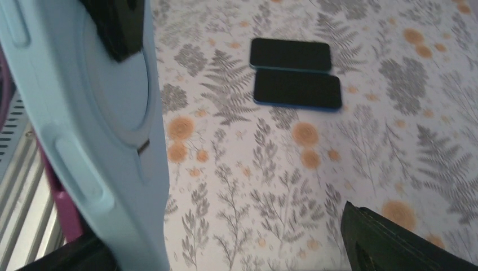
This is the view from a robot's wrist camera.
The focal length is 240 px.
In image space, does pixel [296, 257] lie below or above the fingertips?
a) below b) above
a)
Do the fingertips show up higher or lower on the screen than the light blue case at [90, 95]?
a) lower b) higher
a)
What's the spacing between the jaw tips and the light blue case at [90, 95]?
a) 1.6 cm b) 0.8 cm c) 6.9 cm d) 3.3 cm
c)
